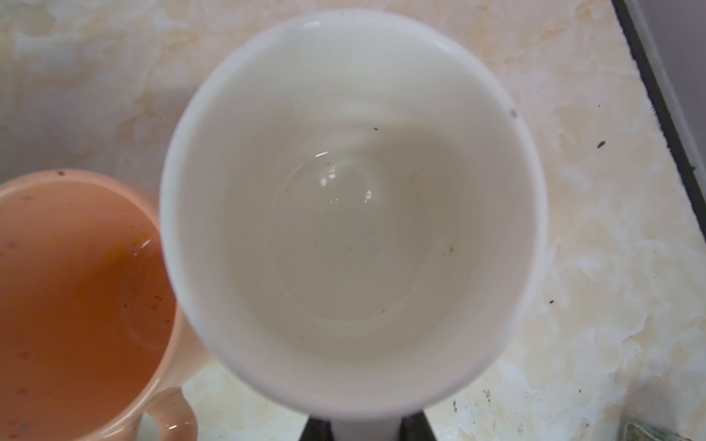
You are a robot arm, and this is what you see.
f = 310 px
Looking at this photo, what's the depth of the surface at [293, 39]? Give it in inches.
2.6 in
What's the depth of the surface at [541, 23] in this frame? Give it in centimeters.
22.8 cm
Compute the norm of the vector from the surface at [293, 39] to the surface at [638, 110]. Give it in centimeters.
27.5 cm
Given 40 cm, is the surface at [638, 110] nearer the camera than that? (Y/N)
Y
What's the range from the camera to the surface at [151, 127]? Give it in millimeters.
216 mm
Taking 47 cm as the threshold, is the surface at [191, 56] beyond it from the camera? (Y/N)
N
